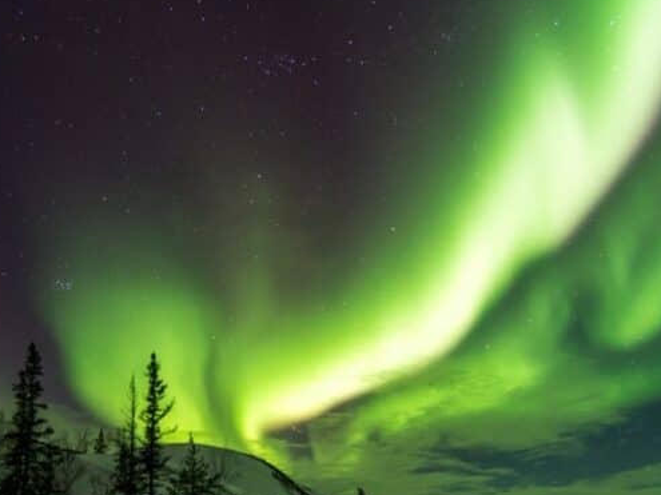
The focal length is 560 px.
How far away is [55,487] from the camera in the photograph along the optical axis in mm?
36986

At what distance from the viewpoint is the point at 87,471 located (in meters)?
45.6

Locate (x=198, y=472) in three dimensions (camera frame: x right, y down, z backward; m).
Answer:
(-10.16, 17.41, -39.67)

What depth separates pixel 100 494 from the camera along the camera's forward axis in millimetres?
41058

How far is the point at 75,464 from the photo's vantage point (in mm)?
45325

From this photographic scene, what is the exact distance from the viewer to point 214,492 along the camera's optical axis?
43.1m

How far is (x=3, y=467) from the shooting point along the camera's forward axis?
3206cm

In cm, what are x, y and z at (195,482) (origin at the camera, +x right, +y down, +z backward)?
(-1030, 1801, -3935)

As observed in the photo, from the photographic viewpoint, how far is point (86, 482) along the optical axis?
1749 inches

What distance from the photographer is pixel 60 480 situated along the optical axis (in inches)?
1639

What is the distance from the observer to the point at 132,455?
3627cm

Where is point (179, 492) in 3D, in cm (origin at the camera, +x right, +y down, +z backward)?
(-1212, 1983, -4126)
